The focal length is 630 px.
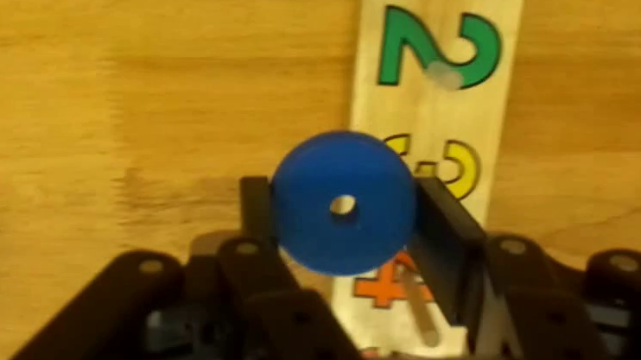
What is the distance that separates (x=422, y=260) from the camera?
171mm

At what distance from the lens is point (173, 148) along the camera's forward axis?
243mm

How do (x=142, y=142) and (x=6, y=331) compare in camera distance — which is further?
(x=6, y=331)

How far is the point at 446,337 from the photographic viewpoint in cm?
26.5

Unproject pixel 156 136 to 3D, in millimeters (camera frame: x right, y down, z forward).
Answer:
(-64, -17, 241)

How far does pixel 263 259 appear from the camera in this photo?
123 mm

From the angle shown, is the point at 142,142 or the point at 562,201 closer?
the point at 142,142

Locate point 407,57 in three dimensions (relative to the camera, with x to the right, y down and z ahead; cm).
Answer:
(3.1, -4.5, 23.7)

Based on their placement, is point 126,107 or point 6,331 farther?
point 6,331

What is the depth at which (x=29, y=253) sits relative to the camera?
253 mm

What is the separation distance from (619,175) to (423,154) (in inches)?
2.97

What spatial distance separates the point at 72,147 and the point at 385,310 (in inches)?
5.55

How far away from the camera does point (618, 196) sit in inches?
10.37

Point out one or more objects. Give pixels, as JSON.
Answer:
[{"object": "blue ring", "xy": [344, 169]}]

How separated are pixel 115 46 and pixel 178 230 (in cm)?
7.8

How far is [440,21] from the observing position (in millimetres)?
234

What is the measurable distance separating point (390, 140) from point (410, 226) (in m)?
0.09

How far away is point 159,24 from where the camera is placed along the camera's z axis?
0.741 ft
